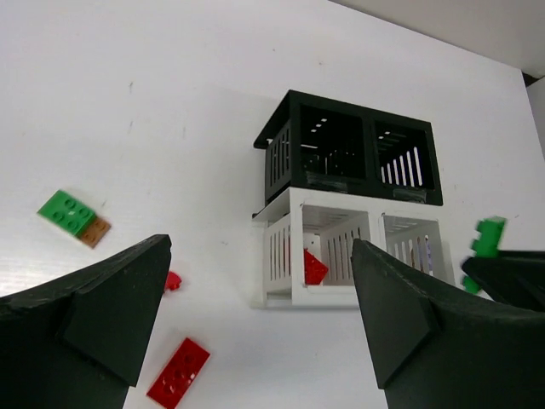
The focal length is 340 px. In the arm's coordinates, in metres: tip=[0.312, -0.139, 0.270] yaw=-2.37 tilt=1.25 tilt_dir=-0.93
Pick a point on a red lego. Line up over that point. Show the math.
Red lego: at (188, 360)
Going straight down, the gripper lands at: (183, 292)
Offset right in the image ~ 0.009 m
Offset up in the image ~ -0.068 m
Image right, in the arm's axes = (cos(yaw), sin(yaw)) = (cos(-2.37), sin(-2.37)) = (-0.717, -0.697)
Image up, in the arm's axes = (-sin(yaw), cos(yaw)) = (0.697, -0.717)
Move = offset right * image right + offset up * image up = 0.009 * (-0.717, -0.697) + (-0.068) * (0.697, -0.717) = (-0.054, 0.042) m
Target = tip + move = (0.312, -0.139) + (-0.054, 0.042) = (0.258, -0.097) m
Length of the move = sqrt((-0.054)**2 + 0.042**2) = 0.068 m
Lined up before the move (within 0.02 m)? 0.068 >= 0.02, so no
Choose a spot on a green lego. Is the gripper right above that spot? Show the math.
Green lego: at (65, 210)
Going straight down, the gripper lands at: (183, 292)
Offset right in the image ~ -0.126 m
Offset up in the image ~ 0.071 m
Image right, in the arm's axes = (cos(yaw), sin(yaw)) = (cos(-2.37), sin(-2.37)) = (-0.717, -0.697)
Image up, in the arm's axes = (-sin(yaw), cos(yaw)) = (0.697, -0.717)
Move = offset right * image right + offset up * image up = -0.126 * (-0.717, -0.697) + 0.071 * (0.697, -0.717) = (0.140, 0.037) m
Target = tip + move = (0.312, -0.139) + (0.140, 0.037) = (0.452, -0.102) m
Length of the move = sqrt(0.140**2 + 0.037**2) = 0.145 m
Lined up (within 0.02 m)? 0.145 >= 0.02, so no
